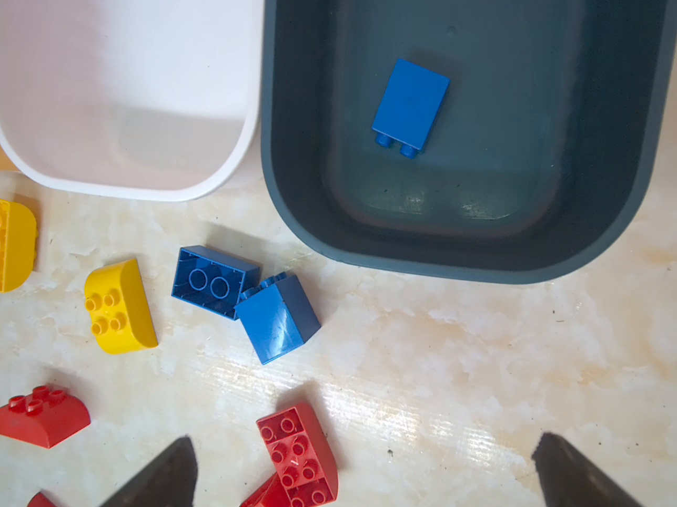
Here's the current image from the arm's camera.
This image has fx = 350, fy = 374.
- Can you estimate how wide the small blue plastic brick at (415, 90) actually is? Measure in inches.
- Something like 1.2 in.
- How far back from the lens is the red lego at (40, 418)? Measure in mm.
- About 258 mm from the camera.
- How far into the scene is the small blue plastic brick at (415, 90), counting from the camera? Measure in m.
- The small blue plastic brick at (415, 90) sits about 0.194 m away.
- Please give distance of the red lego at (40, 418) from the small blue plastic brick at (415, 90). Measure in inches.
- Approximately 13.3 in.
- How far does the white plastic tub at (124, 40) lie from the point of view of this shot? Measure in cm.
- The camera is 24.2 cm from the white plastic tub at (124, 40).
